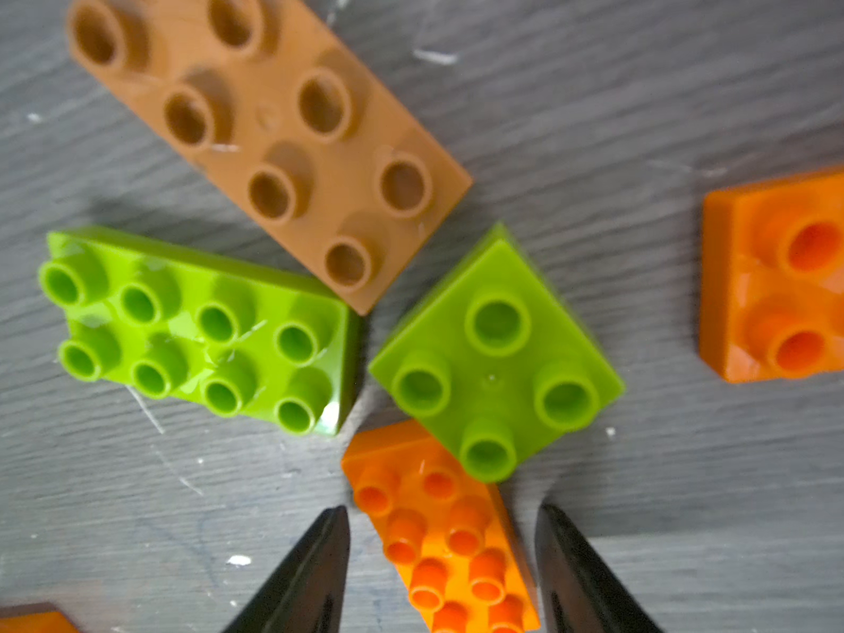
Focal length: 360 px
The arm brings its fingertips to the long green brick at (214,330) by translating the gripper 49 mm left, 54 mm up and 1 mm forward.
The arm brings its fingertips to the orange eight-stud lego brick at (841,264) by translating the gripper 55 mm right, 72 mm up and 13 mm back.
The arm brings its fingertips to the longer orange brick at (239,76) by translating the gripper 35 mm left, 95 mm up and 4 mm forward.
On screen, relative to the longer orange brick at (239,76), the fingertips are lower.
